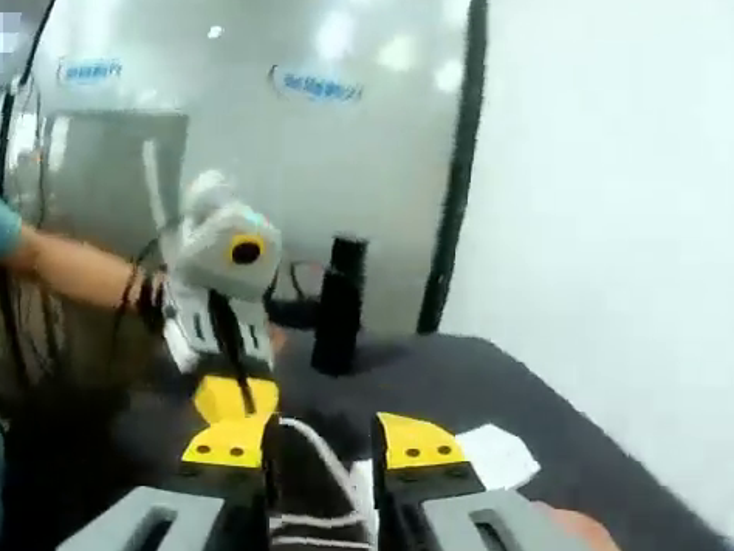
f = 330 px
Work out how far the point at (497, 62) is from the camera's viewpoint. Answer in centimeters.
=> 72.6
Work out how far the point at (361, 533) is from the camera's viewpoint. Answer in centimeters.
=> 23.3
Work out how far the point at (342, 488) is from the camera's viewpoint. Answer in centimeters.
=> 28.7
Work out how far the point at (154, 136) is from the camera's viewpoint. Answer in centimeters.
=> 64.5
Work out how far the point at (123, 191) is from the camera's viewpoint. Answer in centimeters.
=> 65.8
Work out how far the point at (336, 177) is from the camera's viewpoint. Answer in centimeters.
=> 81.8
